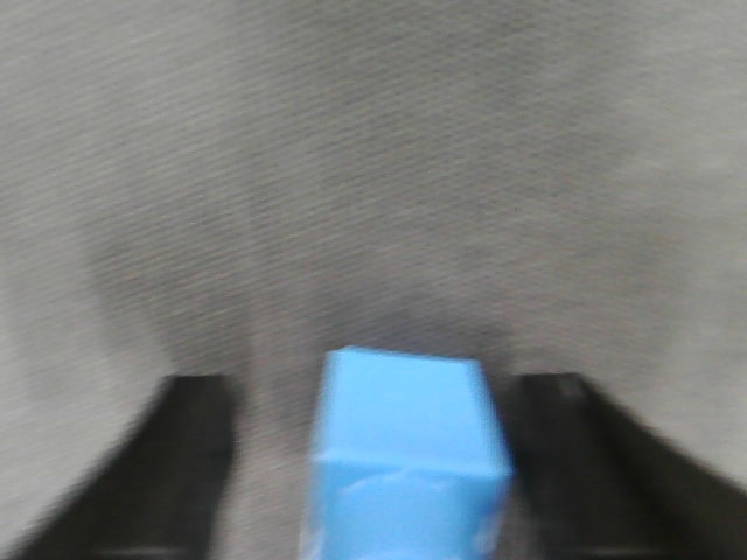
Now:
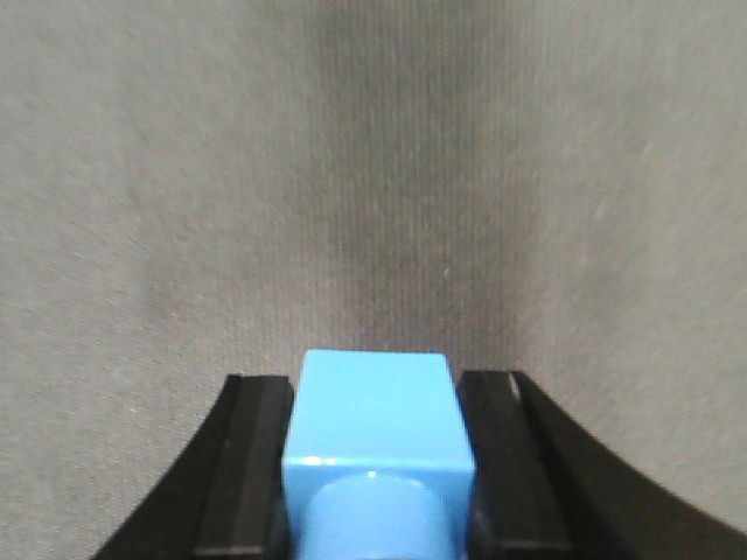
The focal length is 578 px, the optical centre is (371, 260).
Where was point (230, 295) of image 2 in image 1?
[145, 369]
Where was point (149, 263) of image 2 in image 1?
[17, 325]
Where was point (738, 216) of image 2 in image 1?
out of view
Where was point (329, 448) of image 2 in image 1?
moved
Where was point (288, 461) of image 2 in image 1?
moved
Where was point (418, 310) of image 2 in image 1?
hidden
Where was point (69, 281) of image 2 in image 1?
out of view
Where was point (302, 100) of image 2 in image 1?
[234, 68]
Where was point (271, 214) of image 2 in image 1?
[197, 251]
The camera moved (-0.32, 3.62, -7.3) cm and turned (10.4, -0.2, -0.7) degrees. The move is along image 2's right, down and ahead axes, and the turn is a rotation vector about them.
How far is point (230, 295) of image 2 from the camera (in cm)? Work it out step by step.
Same point in image 1: (145, 369)
Lens distortion: small
Corrected for the turn = (145, 369) rotated by (-10.4, 0.2, 0.7) degrees = (133, 480)
Disparity in y = 480 − 295 = 185 px
Pixels from centre = 480 − 260 = 220 px
Depth = (focal length × move down − pixels from centre × move ahead) / disparity = (578 × 3.62 − 220 × (-7.3)) / 185 = (2092.36 − (-1606)) / 185 = 3698.36 / 185 = 20.0 cm
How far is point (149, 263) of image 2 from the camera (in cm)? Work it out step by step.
Same point in image 1: (17, 325)
Lens distortion: small
Corrected for the turn = (17, 325) rotated by (-10.4, 0.2, 0.7) degrees = (5, 430)
Disparity in y = 430 − 263 = 167 px
Pixels from centre = 430 − 260 = 170 px
Depth = (focal length × move down − pixels from centre × move ahead) / disparity = (578 × 3.62 − 170 × (-7.3)) / 167 = (2092.36 − (-1241)) / 167 = 3333.36 / 167 = 20.0 cm
